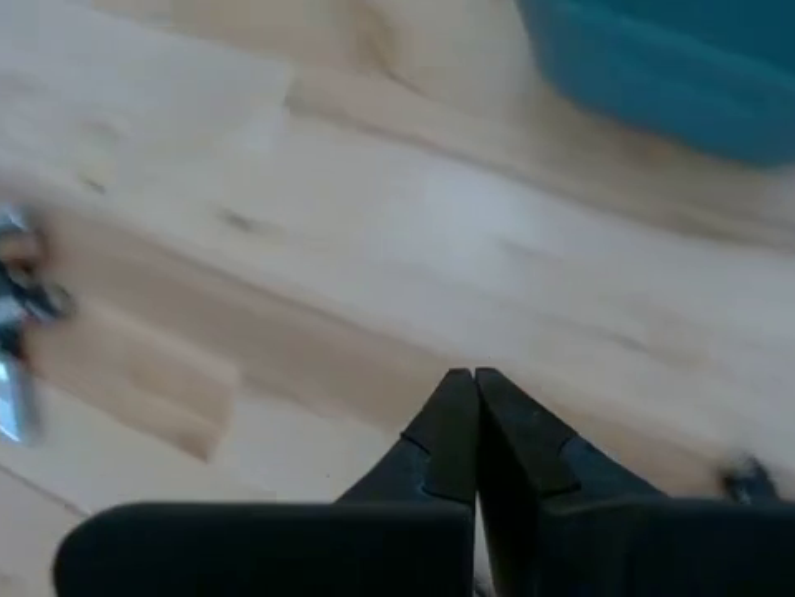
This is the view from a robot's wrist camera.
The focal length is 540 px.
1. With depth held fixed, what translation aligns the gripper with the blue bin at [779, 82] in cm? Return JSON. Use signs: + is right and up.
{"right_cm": 7.2, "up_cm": 6.1}
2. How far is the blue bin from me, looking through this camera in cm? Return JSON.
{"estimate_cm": 12.1}
